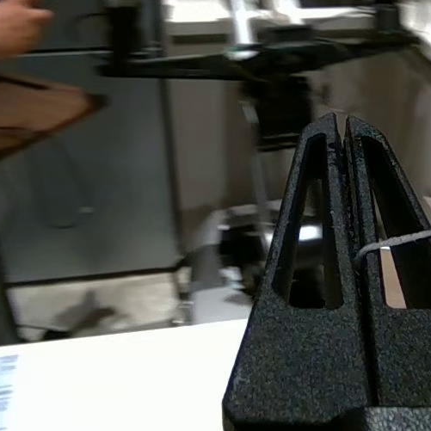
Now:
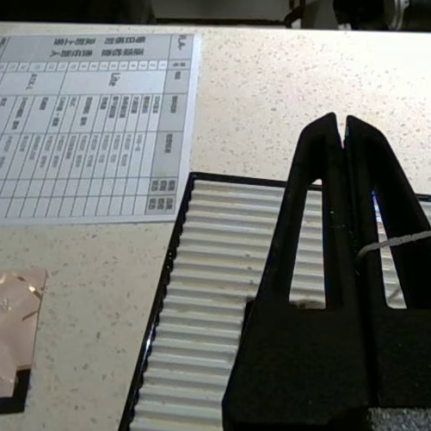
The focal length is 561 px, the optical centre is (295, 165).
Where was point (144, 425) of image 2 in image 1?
out of view
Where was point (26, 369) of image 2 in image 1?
out of view
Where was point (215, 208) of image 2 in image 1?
out of view
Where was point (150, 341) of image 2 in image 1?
out of view
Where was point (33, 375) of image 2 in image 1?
out of view
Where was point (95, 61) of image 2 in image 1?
out of view
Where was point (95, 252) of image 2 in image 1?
out of view
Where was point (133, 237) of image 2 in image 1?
out of view
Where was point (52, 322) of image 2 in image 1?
out of view
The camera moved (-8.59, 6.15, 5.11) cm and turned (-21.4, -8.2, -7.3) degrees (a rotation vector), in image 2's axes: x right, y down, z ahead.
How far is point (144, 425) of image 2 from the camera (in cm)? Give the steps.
Same point in image 1: out of view, so can't triangulate
Depth by eye ~ 16.4 cm
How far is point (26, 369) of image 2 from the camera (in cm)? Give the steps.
Same point in image 1: out of view, so can't triangulate
Depth by eye ~ 31.8 cm
